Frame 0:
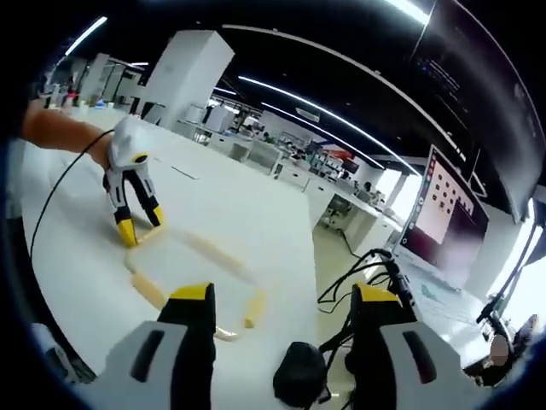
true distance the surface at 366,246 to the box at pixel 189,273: 9.5ft
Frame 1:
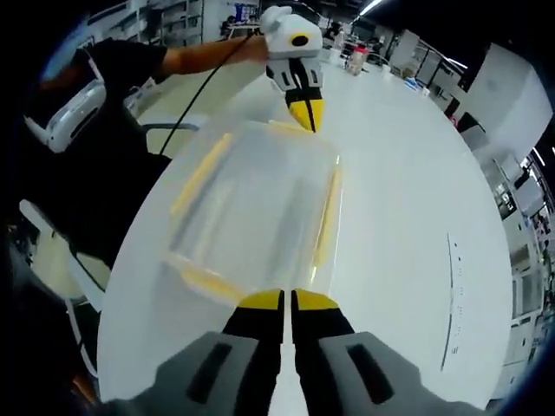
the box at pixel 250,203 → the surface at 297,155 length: 0.4ft
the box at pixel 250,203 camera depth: 0.8ft
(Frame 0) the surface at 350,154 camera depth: 16.8ft
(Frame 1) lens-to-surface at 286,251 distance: 0.7ft
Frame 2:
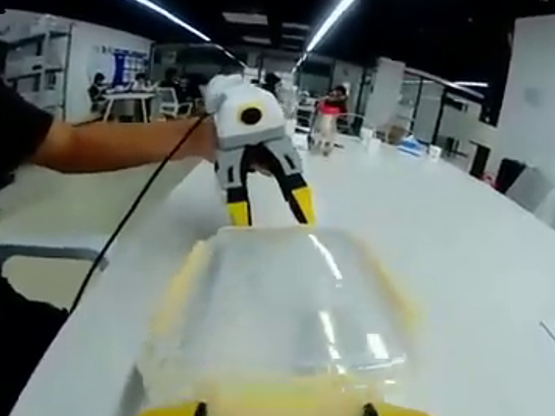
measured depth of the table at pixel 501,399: 0.7ft
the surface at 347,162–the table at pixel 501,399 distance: 3.1ft
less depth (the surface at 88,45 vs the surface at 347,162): the surface at 347,162
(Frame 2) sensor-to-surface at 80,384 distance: 0.6ft
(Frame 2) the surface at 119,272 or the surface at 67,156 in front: the surface at 119,272
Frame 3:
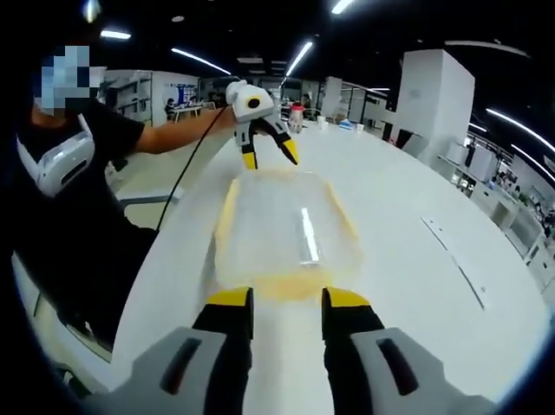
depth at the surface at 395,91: 8.3ft
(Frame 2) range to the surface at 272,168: 1.3ft
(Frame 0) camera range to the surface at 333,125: 15.9ft
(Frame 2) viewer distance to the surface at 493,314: 1.1ft
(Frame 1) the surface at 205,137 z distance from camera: 1.0ft
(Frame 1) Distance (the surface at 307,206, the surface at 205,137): 0.8ft
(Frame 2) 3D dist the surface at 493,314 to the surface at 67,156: 2.1ft
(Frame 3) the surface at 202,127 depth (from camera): 1.3ft
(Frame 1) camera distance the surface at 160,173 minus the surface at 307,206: 0.3ft
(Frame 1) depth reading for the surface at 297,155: 1.0ft
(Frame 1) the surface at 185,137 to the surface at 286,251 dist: 5.3ft
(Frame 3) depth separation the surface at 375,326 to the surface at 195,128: 1.0ft
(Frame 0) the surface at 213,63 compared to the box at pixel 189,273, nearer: the box at pixel 189,273
